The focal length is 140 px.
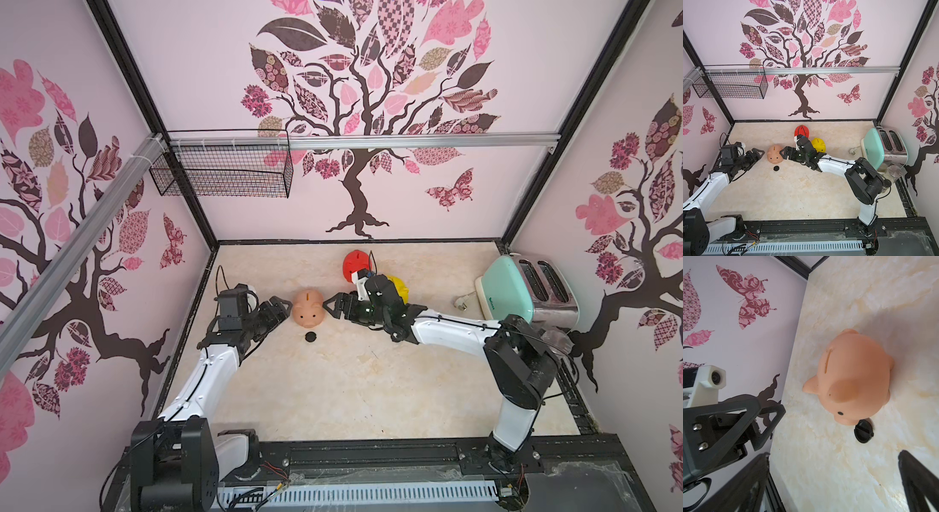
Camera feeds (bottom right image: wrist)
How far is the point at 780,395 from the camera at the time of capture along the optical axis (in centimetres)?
63.1

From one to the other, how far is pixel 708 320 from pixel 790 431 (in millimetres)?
399

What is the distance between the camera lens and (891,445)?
19.3 cm

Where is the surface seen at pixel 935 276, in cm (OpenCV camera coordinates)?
(17.3, -14.0, 17.0)

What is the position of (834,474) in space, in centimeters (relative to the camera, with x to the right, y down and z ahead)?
(4.7, 16.4, 28.0)

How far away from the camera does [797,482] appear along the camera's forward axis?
1.285 ft

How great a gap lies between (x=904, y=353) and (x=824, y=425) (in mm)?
215

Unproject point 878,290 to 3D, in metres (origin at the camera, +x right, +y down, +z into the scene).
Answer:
(0.130, -0.166, 0.251)

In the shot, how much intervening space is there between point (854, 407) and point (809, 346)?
32.1 centimetres

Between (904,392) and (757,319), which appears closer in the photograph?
(904,392)

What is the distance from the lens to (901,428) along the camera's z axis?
0.184m

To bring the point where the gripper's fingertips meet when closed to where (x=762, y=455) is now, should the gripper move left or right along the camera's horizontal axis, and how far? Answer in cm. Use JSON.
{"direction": "left", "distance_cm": 4.5}

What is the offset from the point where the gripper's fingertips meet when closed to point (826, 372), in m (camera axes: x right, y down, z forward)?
(0.004, -0.061, 0.079)

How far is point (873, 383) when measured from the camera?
154mm

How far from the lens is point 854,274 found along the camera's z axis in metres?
0.317

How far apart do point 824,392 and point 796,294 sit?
54.2cm

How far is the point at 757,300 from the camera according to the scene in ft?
1.745

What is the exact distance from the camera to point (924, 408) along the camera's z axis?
0.163 m

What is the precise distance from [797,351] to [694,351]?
29.6 cm

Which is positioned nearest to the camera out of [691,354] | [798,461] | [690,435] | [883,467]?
[690,435]

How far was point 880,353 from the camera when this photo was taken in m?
0.160

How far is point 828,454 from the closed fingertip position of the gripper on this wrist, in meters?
0.230

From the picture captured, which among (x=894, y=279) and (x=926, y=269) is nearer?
(x=926, y=269)

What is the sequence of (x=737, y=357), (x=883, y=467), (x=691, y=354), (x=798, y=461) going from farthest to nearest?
(x=737, y=357) > (x=691, y=354) > (x=798, y=461) > (x=883, y=467)

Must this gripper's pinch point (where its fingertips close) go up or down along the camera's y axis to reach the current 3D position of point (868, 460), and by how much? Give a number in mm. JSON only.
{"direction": "down", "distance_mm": 67}

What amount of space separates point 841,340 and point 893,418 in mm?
130
